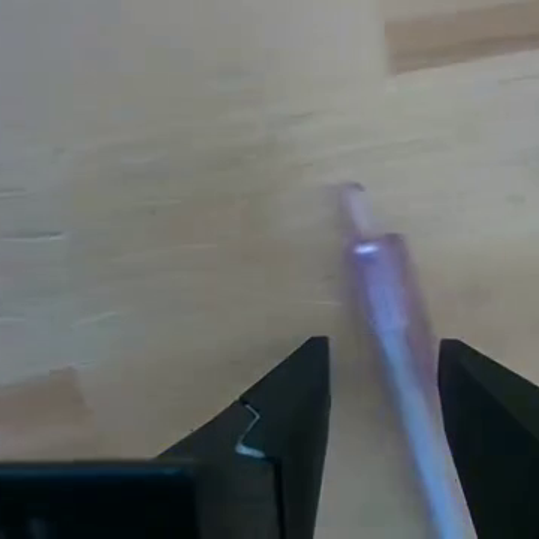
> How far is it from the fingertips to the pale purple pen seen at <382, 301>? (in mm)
Looks like 25 millimeters.
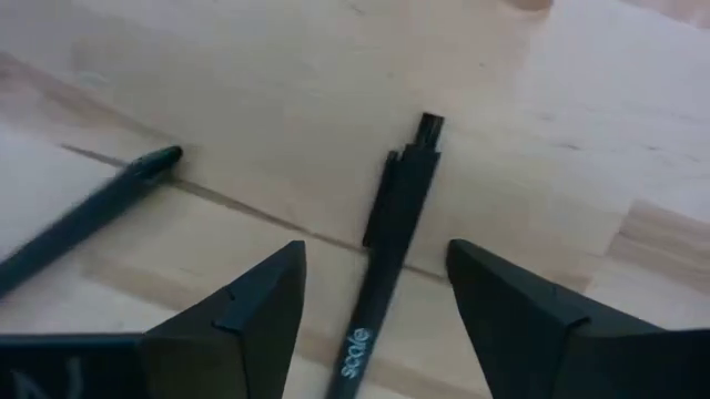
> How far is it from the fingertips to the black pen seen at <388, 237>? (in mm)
Looks like 8 millimeters.
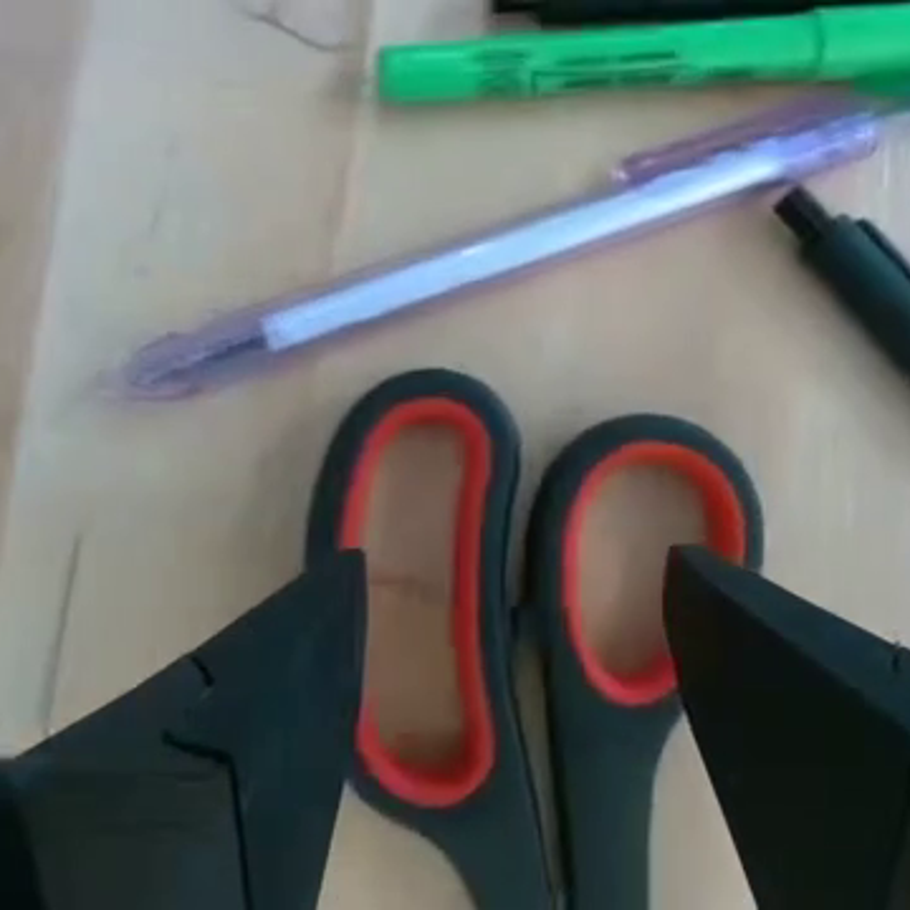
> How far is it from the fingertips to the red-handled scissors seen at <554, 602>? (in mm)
Looks like 18 millimeters.
